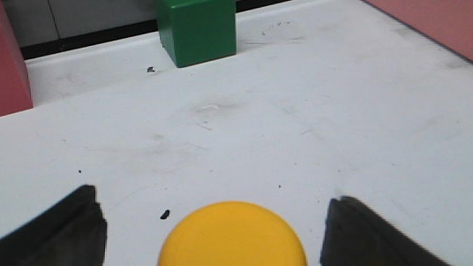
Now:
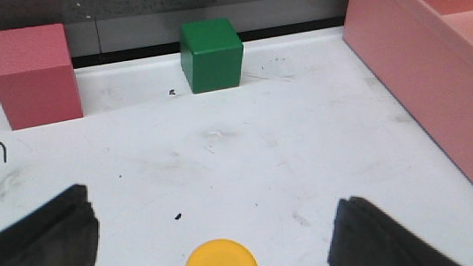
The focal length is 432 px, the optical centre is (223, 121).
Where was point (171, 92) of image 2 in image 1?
[150, 69]
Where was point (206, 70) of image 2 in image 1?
[191, 32]
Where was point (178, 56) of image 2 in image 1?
[157, 34]
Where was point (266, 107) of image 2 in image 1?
[274, 72]
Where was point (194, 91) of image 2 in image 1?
[179, 65]
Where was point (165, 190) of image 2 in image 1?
[145, 181]
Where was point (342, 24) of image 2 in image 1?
out of view
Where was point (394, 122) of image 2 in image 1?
[446, 69]
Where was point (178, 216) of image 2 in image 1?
[166, 214]
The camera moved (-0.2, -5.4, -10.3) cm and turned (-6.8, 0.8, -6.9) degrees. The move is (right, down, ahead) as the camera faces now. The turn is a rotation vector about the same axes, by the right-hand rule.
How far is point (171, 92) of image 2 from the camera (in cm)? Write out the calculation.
Same point in image 1: (150, 69)
Lens distortion: small
Corrected for the turn = (150, 69) rotated by (6.8, -0.8, 6.9) degrees = (152, 7)
Parallax in y = 7 - 92 = -85 px
Pixels from centre = 7 - 121 = -114 px
Depth = (focal length · move down - pixels from centre · move ahead) / parallax = (432 · (-5.4) - (-114) · (-10.3)) / (-85) = (-2332.8 - 1174.2) / (-85) = -3507 / (-85) = 41.3 cm
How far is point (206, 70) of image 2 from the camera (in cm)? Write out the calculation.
Same point in image 1: (191, 32)
Lens distortion: small
Corrected for the turn = (191, 32) rotated by (6.8, -0.8, 6.9) degrees = (198, -27)
Parallax in y = -27 - 70 = -97 px
Pixels from centre = -27 - 121 = -148 px
Depth = (focal length · move down - pixels from centre · move ahead) / parallax = (432 · (-5.4) - (-148) · (-10.3)) / (-97) = (-2332.8 - 1524.4) / (-97) = -3857.2 / (-97) = 39.8 cm
